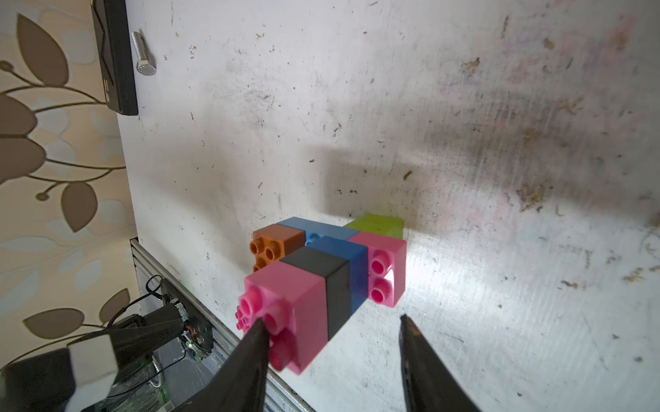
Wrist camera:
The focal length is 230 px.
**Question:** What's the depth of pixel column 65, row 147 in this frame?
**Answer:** 496 millimeters.

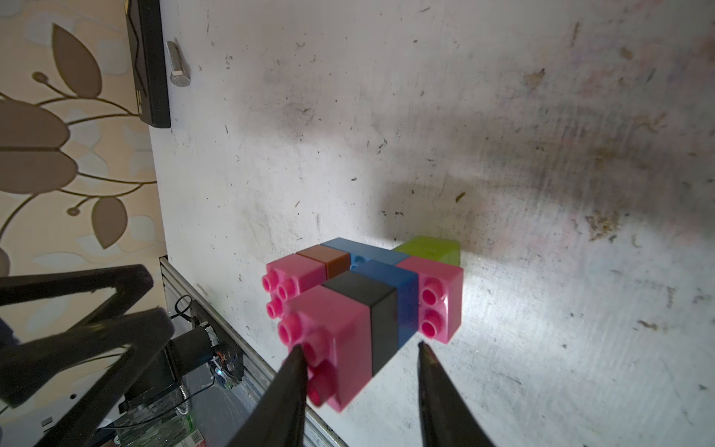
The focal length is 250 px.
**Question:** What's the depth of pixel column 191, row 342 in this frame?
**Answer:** 441 millimeters.

